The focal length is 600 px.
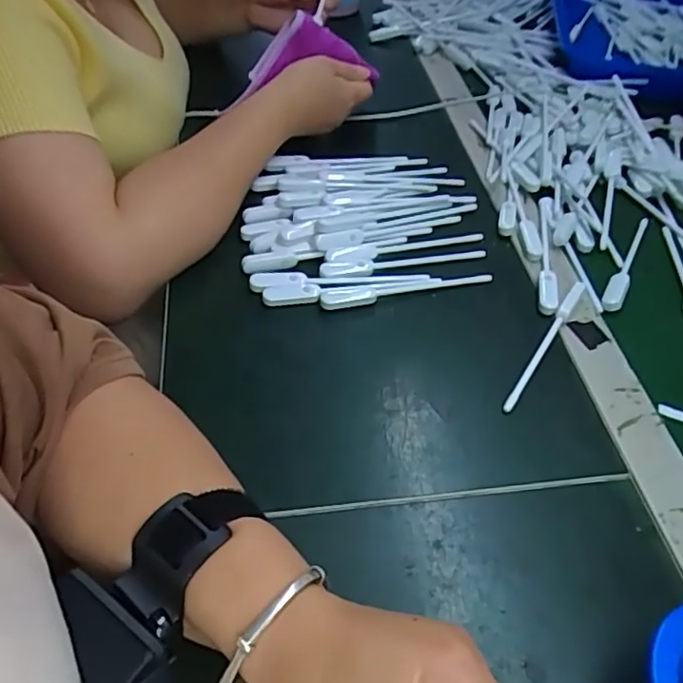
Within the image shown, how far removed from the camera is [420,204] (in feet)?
1.786

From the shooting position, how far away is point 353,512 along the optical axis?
35.6 cm

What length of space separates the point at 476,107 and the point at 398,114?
8.7 centimetres

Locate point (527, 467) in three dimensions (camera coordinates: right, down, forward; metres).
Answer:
(0.118, 0.080, 0.380)

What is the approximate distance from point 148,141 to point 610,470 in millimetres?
454

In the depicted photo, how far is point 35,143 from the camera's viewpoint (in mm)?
401

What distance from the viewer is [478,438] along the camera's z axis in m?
0.392

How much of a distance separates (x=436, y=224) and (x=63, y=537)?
0.386 meters

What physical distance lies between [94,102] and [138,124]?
3.8 centimetres

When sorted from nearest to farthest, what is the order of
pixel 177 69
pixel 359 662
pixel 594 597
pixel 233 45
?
pixel 359 662 < pixel 594 597 < pixel 177 69 < pixel 233 45

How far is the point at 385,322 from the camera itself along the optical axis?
0.452 meters

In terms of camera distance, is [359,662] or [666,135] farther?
[666,135]

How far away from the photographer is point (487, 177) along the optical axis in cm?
58.1

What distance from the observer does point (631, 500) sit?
0.369 m

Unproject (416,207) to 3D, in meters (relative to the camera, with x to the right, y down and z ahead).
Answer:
(0.067, -0.120, 0.542)

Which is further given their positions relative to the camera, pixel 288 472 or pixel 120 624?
pixel 288 472

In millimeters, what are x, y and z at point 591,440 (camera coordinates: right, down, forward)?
(165, 66, 398)

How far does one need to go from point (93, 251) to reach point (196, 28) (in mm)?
470

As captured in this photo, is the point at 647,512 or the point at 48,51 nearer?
the point at 647,512

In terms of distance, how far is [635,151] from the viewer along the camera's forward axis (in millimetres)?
613

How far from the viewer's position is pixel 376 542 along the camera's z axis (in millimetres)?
343

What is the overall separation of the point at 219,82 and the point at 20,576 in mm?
765

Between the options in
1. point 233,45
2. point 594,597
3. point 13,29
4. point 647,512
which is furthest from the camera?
point 233,45
